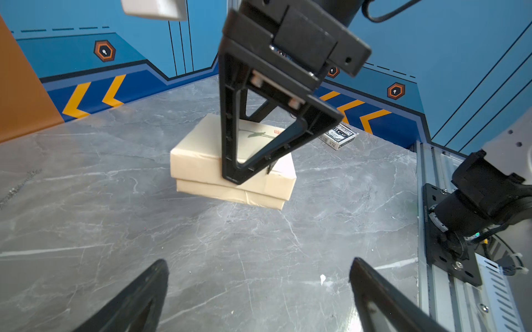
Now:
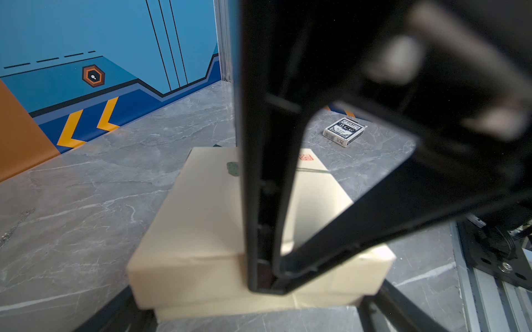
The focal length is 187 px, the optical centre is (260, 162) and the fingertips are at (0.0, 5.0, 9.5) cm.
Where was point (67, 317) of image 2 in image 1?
[72, 266]
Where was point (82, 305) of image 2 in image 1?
[87, 258]
